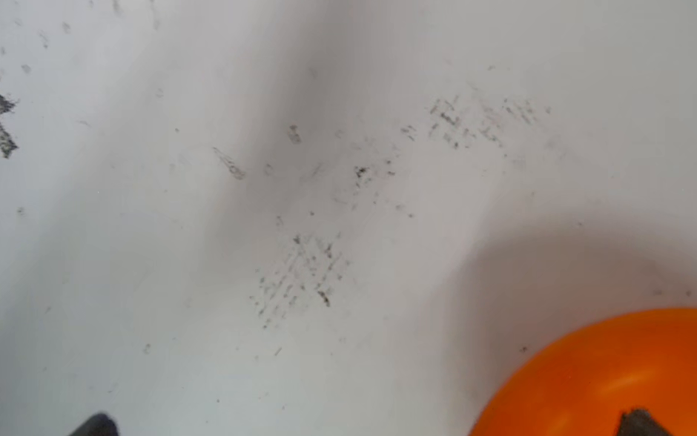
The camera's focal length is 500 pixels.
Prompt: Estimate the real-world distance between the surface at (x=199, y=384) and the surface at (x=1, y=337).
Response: approx. 123 millimeters

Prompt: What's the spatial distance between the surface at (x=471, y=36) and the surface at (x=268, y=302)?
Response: approx. 127 millimeters

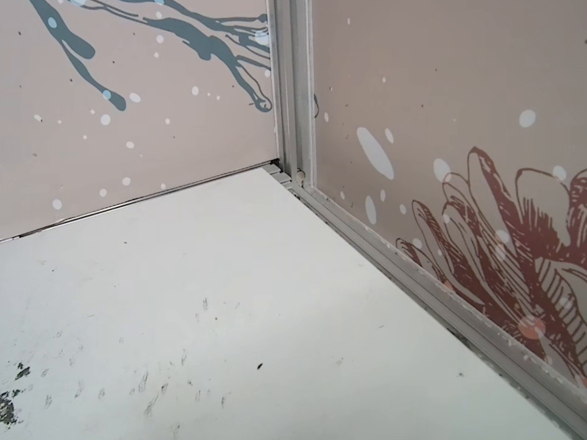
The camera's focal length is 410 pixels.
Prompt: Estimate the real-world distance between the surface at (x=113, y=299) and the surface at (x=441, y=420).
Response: approx. 249 millimeters

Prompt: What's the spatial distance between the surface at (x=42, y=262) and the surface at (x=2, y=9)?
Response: approx. 219 millimeters

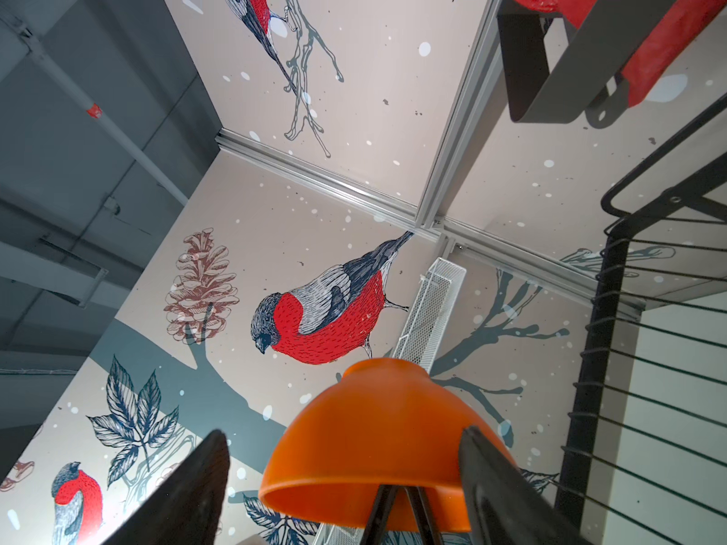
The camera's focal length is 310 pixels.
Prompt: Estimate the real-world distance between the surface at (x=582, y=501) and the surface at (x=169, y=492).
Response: approx. 266 millimeters

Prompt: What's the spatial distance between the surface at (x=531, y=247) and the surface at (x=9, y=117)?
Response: approx. 2827 millimeters

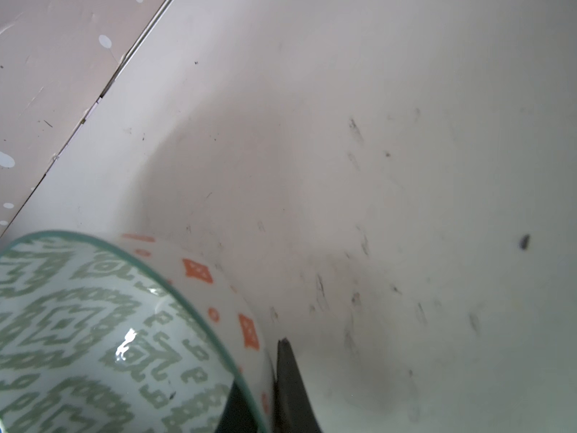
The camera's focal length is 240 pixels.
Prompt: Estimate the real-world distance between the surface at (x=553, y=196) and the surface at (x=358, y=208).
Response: approx. 64 millimeters

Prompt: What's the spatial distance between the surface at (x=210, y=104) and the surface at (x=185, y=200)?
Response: approx. 62 millimeters

